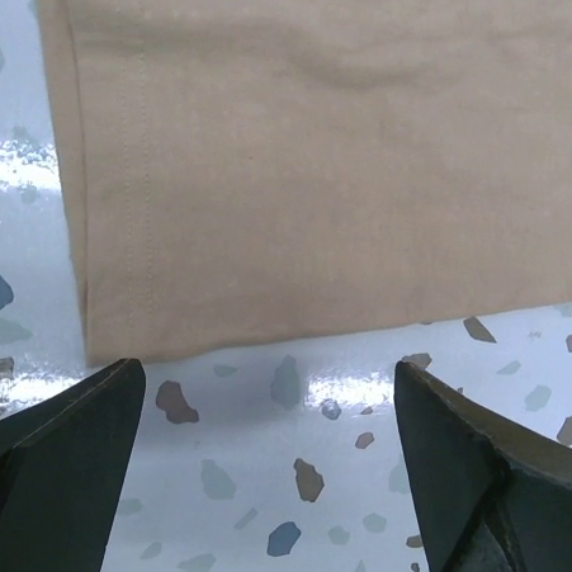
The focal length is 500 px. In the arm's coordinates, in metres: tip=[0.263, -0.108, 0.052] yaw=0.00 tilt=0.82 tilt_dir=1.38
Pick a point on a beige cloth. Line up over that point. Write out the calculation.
Beige cloth: at (296, 159)
Spot straight below the gripper: (249, 348)
Gap right in the picture ≈ 0.018 m
Gap up in the picture ≈ 0.073 m
Picture right, in the arm's axes = (cos(yaw), sin(yaw)) = (cos(0.00), sin(0.00)) = (1.000, 0.000)
Picture up, in the arm's axes = (-sin(yaw), cos(yaw)) = (0.000, 1.000)
Move = gap right × picture right + gap up × picture up = 0.018 × (1.000, 0.000) + 0.073 × (0.000, 1.000) = (0.018, 0.073) m
New position = tip + move = (0.263, -0.108) + (0.018, 0.073) = (0.281, -0.035) m
Length of the move = √(0.018² + 0.073²) = 0.075 m
Already lined up (within 0.02 m)? 0.075 ≥ 0.02, so no
